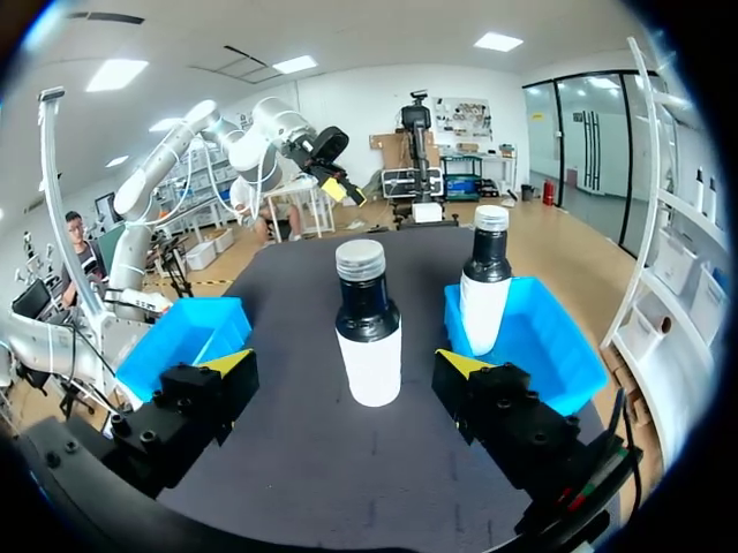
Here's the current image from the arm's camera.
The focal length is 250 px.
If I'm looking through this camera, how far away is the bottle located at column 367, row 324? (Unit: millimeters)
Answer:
205 millimeters.
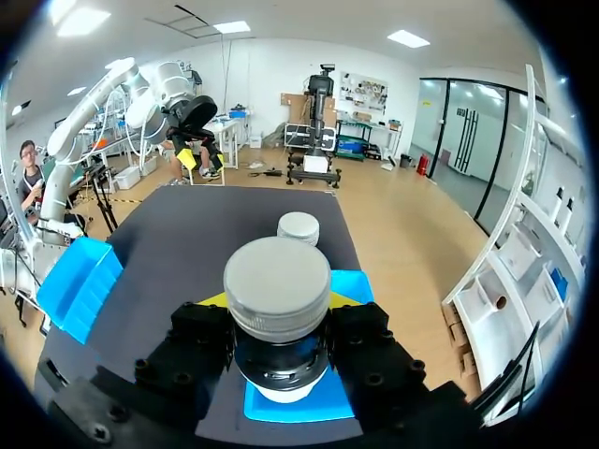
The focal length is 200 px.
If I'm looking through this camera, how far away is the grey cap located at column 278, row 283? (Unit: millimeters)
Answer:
61 millimeters.
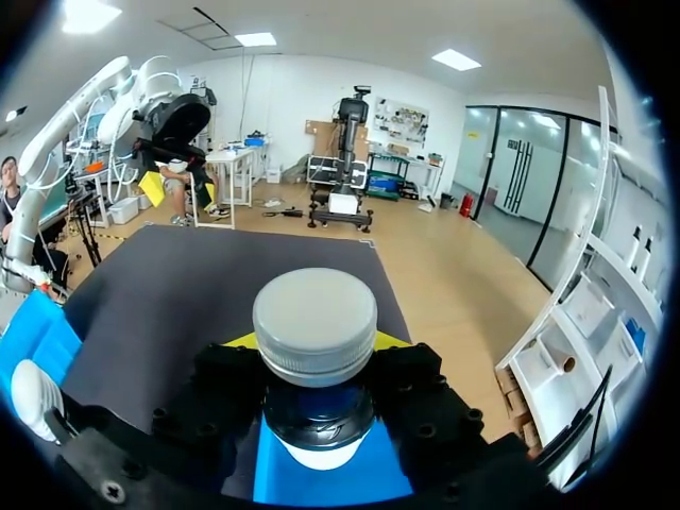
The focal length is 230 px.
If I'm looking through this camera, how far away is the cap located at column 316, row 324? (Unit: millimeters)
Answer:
59 millimeters.
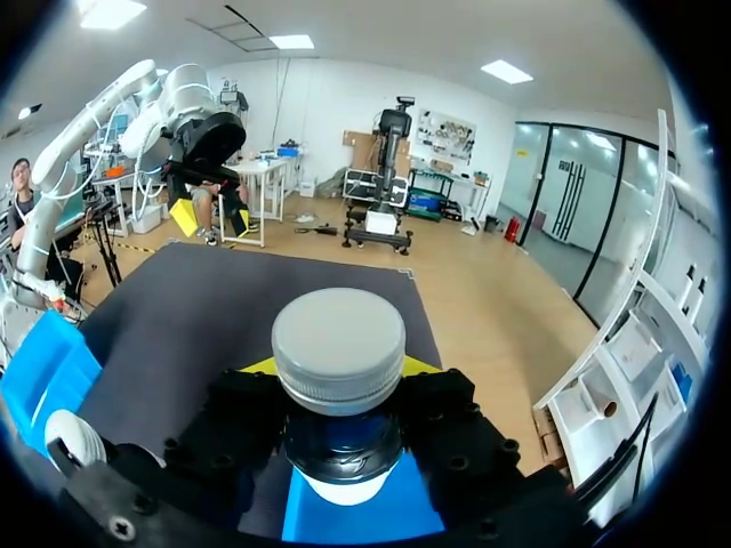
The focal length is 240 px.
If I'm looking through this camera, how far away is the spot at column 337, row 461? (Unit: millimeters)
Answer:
73 millimeters.
